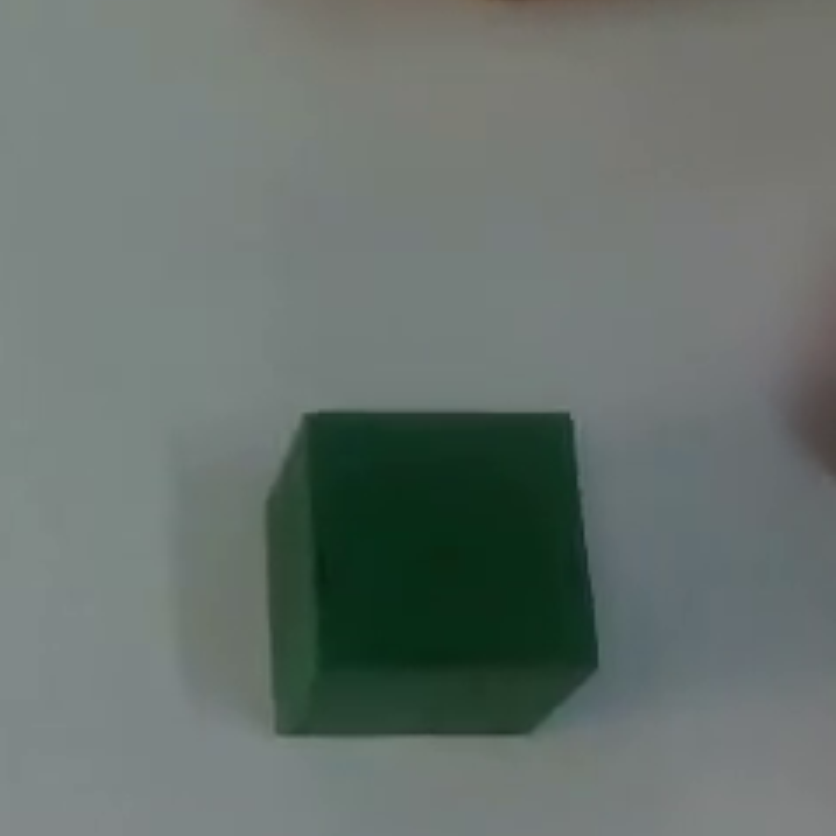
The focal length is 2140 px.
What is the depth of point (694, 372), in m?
0.450
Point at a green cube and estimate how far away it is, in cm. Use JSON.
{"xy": [424, 533], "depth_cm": 37.8}
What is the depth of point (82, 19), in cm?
47.2
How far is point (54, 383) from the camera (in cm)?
43.6
